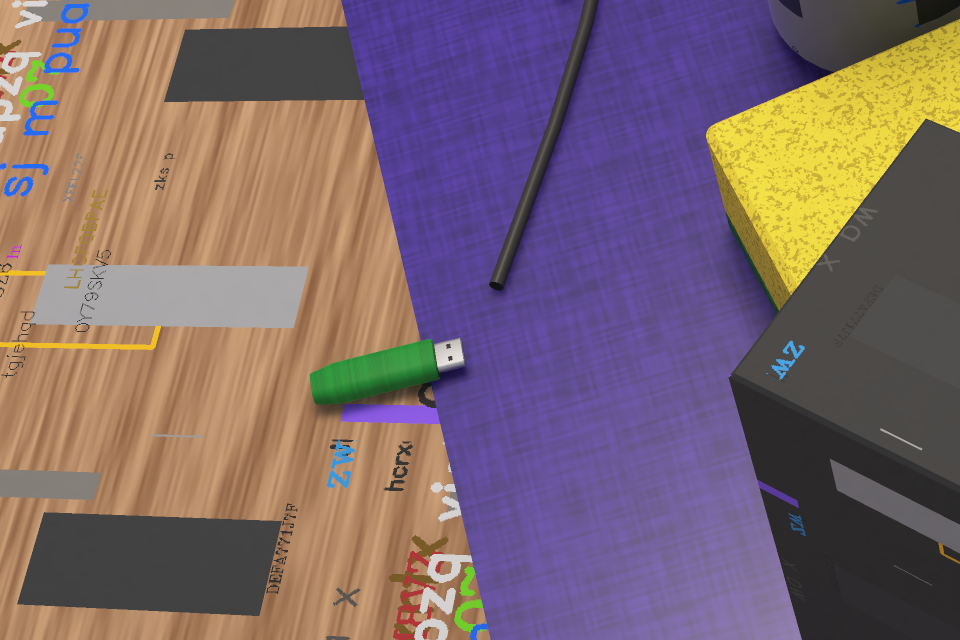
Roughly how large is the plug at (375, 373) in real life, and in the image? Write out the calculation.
True size ≈ 3.8 cm
Edge pixels: (311, 389), (463, 352)
Size in the image = √((463 − 311)² + (389 − 352)²) = 156 px
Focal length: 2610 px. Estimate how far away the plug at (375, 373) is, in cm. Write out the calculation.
Distance = focal length × true size ÷ size in the image = 2610 × 3.8 ÷ 156 = 63.6 cm
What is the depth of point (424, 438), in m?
0.627
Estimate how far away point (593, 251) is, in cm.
64.6
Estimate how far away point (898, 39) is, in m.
0.636
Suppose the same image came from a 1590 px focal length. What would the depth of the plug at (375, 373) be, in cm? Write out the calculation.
Distance = focal length × true size ÷ size in the image = 1590 × 3.8 ÷ 156 = 38.7 cm
